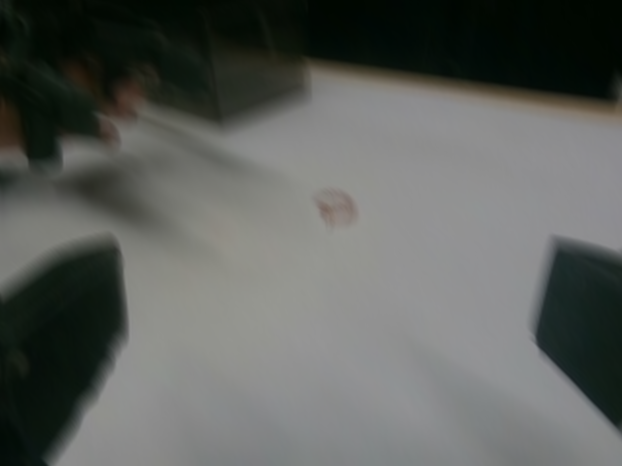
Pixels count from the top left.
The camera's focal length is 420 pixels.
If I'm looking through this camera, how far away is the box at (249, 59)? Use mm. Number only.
423
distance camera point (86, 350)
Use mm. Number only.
76
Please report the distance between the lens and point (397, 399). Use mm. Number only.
165
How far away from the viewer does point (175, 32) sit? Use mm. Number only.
387
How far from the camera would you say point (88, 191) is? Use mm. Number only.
330
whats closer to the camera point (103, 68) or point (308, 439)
point (308, 439)
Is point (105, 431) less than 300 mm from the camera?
yes
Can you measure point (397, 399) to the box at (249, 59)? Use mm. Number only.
365
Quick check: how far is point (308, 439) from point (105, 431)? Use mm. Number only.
79
